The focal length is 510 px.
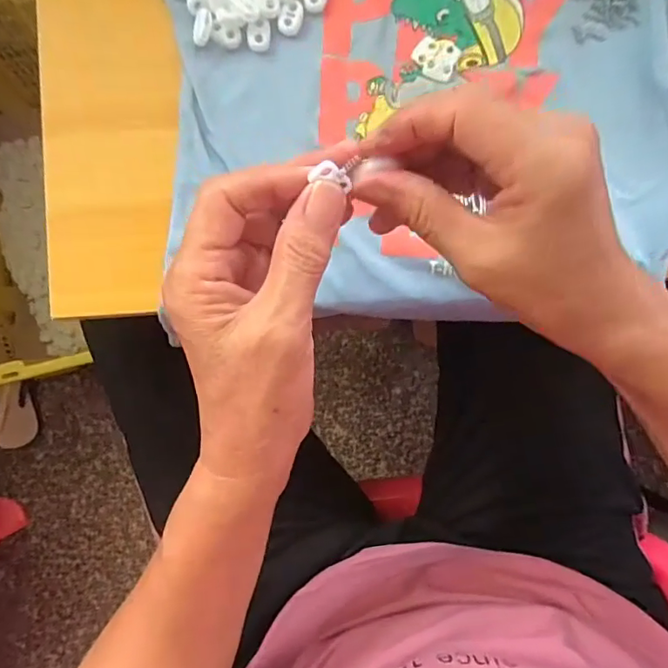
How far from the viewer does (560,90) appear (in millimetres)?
349

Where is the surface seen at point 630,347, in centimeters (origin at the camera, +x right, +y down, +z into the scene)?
(12.8, 0.7, 22.5)

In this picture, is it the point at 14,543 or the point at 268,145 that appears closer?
the point at 268,145

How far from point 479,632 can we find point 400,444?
0.552m

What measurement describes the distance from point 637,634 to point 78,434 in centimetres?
80.1

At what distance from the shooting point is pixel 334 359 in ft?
2.821

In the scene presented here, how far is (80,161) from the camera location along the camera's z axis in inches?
13.27

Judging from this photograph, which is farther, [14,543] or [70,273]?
[14,543]

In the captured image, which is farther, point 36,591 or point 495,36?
point 36,591

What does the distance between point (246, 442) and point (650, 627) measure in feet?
1.135

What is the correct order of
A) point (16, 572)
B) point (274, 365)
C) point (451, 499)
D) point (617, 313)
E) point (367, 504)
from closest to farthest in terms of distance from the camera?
point (274, 365) → point (617, 313) → point (451, 499) → point (367, 504) → point (16, 572)

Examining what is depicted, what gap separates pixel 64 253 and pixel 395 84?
0.796 ft

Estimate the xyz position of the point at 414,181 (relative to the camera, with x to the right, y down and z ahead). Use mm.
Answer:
(34, -64, 222)

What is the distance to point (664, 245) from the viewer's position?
12.98 inches

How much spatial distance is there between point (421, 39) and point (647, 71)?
14.5 cm

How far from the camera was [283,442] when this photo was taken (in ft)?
0.712

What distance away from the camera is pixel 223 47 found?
13.43 inches

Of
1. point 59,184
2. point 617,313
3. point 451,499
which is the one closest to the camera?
point 617,313

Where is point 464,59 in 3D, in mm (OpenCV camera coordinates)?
(85, -178, 350)

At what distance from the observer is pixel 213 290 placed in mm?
202

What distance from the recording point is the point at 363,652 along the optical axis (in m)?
0.302

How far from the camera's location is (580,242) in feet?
0.679

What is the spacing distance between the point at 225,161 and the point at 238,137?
20 mm
